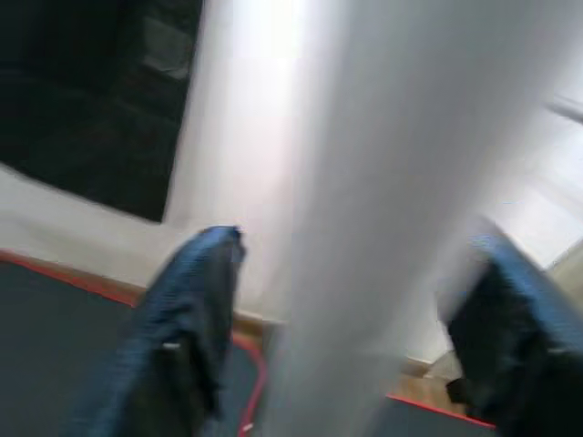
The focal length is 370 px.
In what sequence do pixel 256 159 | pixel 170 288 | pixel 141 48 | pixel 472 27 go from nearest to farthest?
pixel 472 27 < pixel 170 288 < pixel 141 48 < pixel 256 159

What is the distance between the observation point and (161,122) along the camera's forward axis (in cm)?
48.6

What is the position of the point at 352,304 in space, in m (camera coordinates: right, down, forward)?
(0.011, 0.015, 0.065)

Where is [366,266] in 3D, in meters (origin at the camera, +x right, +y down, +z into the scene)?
(0.013, 0.008, 0.062)

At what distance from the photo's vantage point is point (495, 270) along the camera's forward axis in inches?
2.46

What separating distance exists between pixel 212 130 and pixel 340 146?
51.2cm

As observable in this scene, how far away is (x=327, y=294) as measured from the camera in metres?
0.067

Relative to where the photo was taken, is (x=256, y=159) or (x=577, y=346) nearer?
(x=577, y=346)

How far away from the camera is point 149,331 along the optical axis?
0.062 metres

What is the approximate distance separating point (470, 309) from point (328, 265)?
2.8 cm

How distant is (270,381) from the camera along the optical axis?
0.256 ft

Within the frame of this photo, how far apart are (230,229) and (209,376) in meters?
0.037

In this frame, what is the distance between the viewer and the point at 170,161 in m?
0.521

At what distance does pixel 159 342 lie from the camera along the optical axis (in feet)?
0.200

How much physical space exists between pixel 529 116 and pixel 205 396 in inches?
2.98

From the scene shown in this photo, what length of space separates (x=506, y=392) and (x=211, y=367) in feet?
0.178

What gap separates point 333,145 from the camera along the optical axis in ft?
0.207

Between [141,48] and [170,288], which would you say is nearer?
[170,288]

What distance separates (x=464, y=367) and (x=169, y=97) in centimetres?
47.6

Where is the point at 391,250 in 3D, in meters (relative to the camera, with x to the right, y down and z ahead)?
(0.016, 0.005, 0.061)

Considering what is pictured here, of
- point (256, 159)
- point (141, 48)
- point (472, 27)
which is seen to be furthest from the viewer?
point (256, 159)

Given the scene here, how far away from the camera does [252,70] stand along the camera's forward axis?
1.588 feet
